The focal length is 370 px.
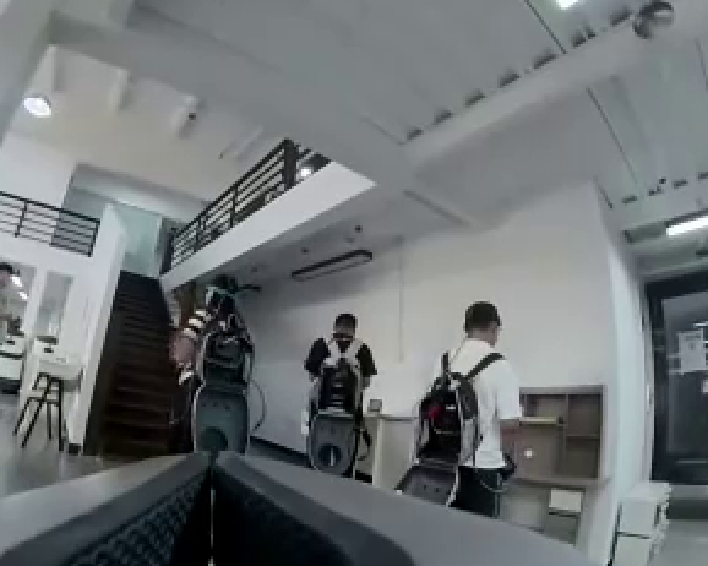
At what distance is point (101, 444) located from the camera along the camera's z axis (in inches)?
97.43

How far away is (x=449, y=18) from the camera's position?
1.692 metres

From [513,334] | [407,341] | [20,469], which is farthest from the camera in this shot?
[407,341]

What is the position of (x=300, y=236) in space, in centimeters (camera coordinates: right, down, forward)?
(-51.9, -46.5, 364.1)

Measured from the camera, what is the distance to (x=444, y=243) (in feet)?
12.419

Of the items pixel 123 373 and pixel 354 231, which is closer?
pixel 123 373

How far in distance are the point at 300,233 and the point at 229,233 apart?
1.411 metres

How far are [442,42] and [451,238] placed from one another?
211.9 cm

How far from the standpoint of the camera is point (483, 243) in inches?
137.89

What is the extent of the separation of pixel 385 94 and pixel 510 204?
1.728 m

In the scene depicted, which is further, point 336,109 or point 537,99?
point 336,109

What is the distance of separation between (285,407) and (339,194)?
119.31 inches

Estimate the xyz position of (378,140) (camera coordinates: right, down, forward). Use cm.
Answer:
(19.6, -95.7, 249.5)

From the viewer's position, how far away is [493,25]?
1.725 meters

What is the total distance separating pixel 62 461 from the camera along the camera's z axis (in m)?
1.985

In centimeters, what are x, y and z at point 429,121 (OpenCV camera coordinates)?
(54.3, -105.9, 244.6)

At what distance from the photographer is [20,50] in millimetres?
939

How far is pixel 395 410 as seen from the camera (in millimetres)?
3696

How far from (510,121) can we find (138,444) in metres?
3.764

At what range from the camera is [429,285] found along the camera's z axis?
3809mm

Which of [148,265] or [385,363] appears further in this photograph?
[148,265]

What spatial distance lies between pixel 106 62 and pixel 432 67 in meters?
1.785

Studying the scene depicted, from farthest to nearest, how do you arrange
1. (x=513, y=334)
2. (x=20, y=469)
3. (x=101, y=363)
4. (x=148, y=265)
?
(x=148, y=265) → (x=513, y=334) → (x=101, y=363) → (x=20, y=469)
